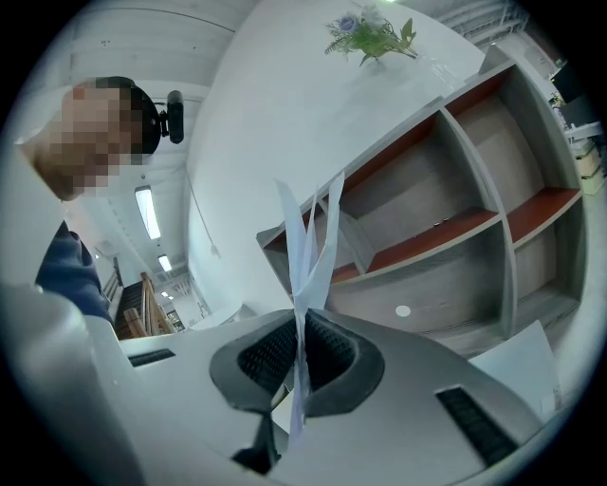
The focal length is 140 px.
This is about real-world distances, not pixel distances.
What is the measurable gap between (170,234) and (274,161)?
3.482m

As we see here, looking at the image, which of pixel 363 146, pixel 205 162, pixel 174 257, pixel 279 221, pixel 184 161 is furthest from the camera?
pixel 174 257

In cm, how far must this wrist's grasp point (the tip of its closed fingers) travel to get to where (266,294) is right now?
89.4

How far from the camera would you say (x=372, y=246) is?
0.405m

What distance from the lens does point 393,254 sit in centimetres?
31.2

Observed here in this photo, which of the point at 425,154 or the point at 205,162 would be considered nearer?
the point at 425,154

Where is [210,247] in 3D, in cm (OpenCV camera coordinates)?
(-106.1, 8.9, 145.7)

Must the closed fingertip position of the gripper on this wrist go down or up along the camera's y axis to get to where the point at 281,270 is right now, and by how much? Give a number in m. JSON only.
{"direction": "down", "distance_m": 0.064}

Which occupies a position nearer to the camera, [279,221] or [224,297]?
[279,221]

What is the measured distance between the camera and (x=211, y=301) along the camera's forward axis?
273.3cm

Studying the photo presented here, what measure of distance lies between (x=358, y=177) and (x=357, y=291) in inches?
14.89

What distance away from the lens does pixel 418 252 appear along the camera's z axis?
235mm

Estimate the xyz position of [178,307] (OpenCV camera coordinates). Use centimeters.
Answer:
(-422.5, 229.1, 366.4)

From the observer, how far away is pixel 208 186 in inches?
42.02

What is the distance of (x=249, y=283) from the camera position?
40.29 inches

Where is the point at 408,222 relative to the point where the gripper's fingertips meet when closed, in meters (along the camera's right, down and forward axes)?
(0.284, -0.098, 0.221)

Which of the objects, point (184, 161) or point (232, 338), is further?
point (184, 161)

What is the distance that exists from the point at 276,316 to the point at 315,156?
0.475 m

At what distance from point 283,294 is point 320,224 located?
50.1 cm

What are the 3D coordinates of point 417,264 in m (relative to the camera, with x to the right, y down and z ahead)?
(0.318, 0.069, 0.335)

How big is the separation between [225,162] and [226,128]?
0.726ft

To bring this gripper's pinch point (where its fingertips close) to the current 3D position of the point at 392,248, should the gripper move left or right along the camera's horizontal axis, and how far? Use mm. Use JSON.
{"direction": "right", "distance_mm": 252}

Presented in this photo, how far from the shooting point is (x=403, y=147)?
0.251 m

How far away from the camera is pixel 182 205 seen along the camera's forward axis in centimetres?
209.4

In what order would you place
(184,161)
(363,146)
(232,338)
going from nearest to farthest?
(232,338), (363,146), (184,161)

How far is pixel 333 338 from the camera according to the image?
0.243 feet

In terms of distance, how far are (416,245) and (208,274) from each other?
2.514 metres
